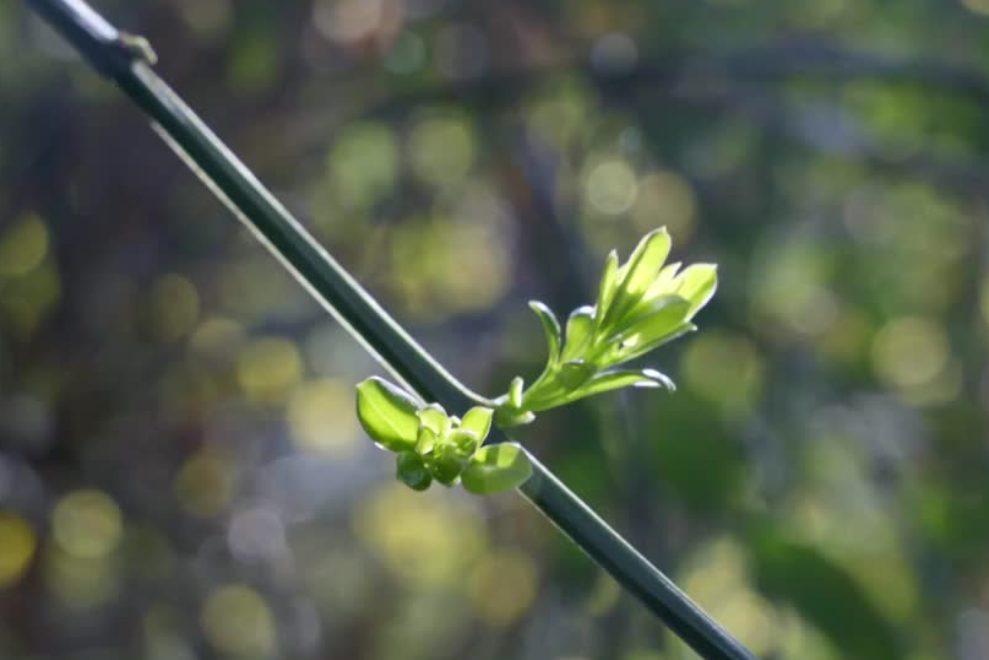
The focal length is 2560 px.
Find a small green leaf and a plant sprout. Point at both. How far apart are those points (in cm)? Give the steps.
Small green leaf: at (637, 276), depth ≈ 18.6 cm
Plant sprout: at (565, 377), depth ≈ 18.4 cm
Gap in the image plane ≈ 0.9 cm
Depth gap = 18.6 − 18.4 = 0.2 cm
Total distance = √(gap in the image plane² + depth gap²) = √(0.9² + 0.2²) = 0.9 cm
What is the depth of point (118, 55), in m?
0.194
